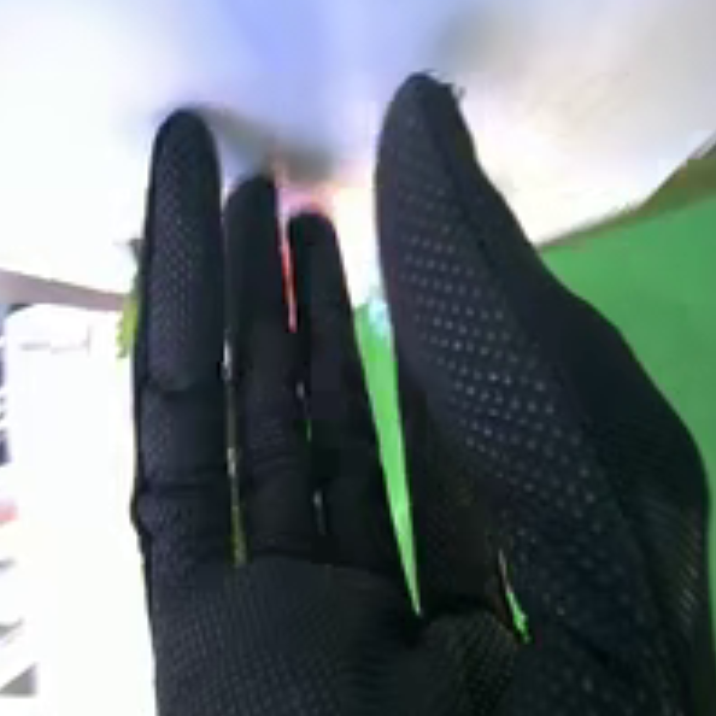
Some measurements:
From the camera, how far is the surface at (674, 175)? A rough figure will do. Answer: 11 inches
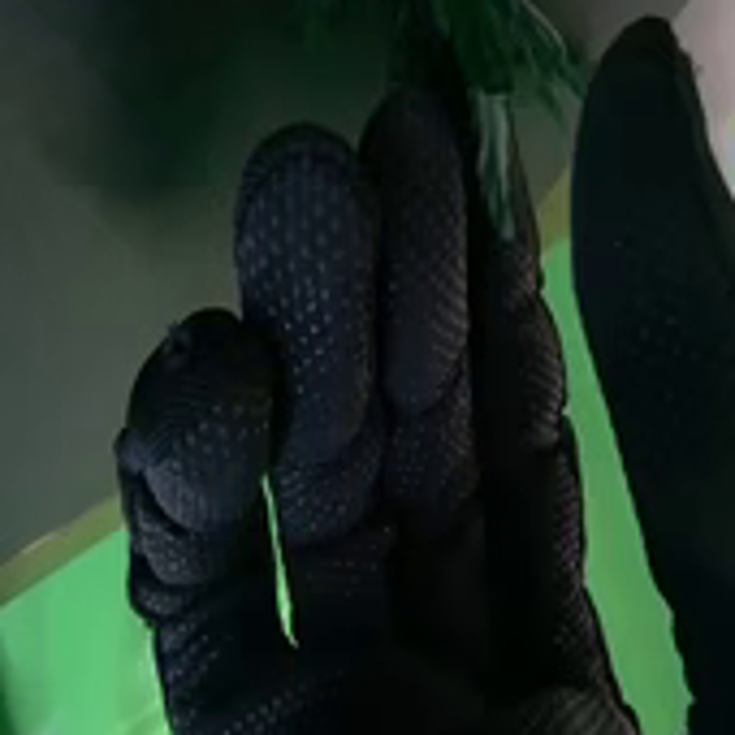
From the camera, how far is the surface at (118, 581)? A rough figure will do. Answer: 48 inches
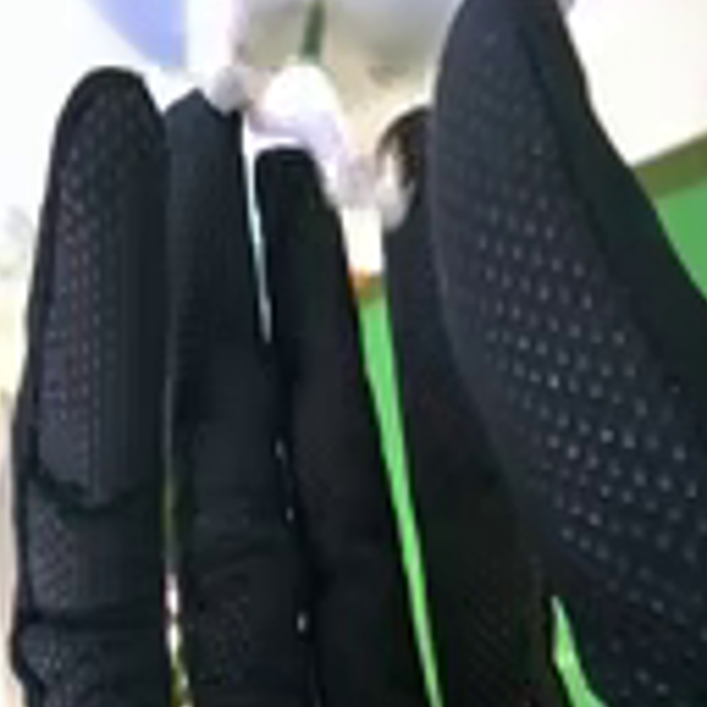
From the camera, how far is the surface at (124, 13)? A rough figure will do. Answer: 5 inches
